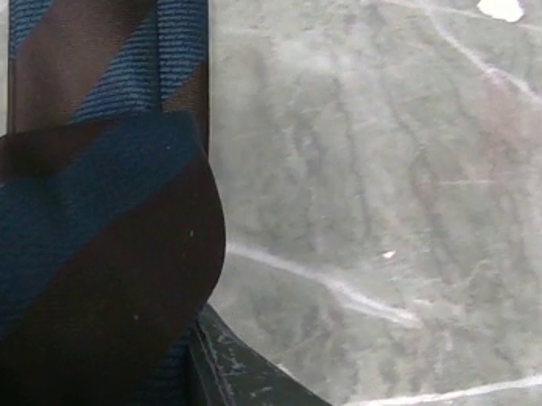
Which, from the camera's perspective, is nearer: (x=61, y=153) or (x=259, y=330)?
(x=61, y=153)

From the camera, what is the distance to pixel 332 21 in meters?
0.174

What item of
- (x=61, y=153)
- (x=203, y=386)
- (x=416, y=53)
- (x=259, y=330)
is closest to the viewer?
(x=203, y=386)

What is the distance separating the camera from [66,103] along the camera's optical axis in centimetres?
15.4

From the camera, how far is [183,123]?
0.434 feet

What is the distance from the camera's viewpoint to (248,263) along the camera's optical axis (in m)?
0.157

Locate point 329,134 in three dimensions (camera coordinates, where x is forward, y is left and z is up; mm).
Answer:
(167, -13, 16)

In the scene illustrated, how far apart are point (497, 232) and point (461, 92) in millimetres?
34

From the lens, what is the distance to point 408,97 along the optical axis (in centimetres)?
17.1

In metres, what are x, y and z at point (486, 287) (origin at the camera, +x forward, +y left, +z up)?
(0.163, -0.047, -0.019)

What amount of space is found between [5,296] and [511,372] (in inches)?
4.36

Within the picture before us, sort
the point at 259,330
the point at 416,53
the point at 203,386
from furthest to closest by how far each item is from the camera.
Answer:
the point at 416,53 > the point at 259,330 > the point at 203,386

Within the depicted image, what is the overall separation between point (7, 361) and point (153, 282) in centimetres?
2.8

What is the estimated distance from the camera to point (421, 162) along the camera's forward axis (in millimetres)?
168

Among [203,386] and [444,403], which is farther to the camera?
[444,403]

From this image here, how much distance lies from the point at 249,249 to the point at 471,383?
0.056 m

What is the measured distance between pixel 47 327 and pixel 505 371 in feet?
0.335

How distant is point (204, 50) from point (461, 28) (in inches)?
2.48

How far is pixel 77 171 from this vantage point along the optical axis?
0.120 meters

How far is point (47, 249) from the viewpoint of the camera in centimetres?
11.0

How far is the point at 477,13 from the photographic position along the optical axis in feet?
0.585

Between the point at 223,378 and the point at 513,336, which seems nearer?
the point at 223,378

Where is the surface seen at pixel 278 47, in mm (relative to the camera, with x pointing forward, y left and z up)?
(171, -1, 38)
